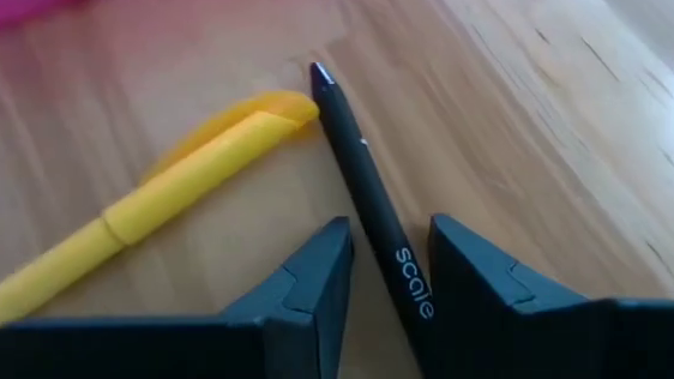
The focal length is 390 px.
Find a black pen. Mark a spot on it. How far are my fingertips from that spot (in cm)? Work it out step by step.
Where the fingertips would meet: pixel (385, 233), depth ≈ 10.9 cm
Black pen: pixel (371, 204), depth ≈ 9.3 cm
Forward = object depth - fingertip depth = 9.3 - 10.9 = -1.6 cm
Right of the fingertips ≈ -0.5 cm
Down from the fingertips ≈ -0.9 cm
Distance = sqrt(forward^2 + right^2 + down^2) = sqrt((-1.6)^2 + (-0.5)^2 + (-0.9)^2) = 1.9 cm
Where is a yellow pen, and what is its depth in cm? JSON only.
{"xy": [186, 175], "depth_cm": 9.2}
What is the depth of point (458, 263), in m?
0.077
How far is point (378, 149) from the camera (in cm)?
10.4
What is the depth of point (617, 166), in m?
0.109
